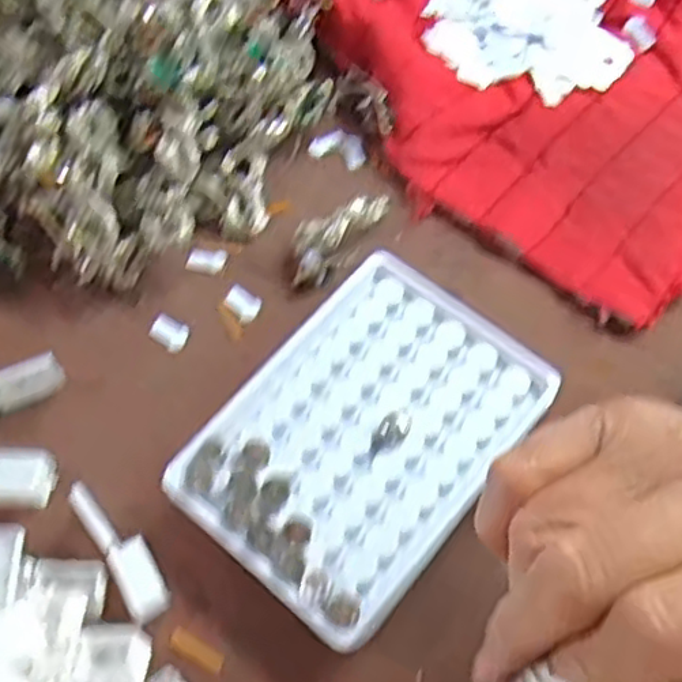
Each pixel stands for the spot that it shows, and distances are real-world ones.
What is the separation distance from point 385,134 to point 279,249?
7.6 cm

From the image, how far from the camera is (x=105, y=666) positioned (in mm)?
301

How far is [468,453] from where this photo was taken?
0.32 meters

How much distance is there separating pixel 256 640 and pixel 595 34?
0.33 metres

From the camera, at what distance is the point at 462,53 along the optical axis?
16.29 inches

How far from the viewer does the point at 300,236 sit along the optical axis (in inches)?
14.71

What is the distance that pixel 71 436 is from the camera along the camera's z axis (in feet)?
1.15

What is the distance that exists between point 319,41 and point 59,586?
11.16 inches

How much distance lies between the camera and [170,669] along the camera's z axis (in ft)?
0.99

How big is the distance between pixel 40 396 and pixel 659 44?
34.4cm

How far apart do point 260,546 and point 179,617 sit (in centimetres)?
4.7

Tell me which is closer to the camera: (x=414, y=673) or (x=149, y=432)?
(x=414, y=673)

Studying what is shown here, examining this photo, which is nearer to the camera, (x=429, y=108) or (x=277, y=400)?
(x=277, y=400)

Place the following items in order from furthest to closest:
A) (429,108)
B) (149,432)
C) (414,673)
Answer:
(429,108), (149,432), (414,673)

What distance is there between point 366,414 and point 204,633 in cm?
10.2

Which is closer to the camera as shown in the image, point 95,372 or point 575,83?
point 95,372

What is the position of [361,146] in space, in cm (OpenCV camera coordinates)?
(1.0, -9.6, 40.5)

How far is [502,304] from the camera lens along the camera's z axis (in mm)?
368

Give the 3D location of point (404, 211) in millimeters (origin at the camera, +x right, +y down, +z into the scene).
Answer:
(30, -61, 390)

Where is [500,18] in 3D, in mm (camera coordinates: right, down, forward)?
(81, -164, 416)

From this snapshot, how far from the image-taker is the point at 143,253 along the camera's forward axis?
1.248 ft

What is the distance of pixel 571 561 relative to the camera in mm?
188

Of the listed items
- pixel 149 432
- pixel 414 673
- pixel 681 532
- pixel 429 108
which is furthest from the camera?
pixel 429 108
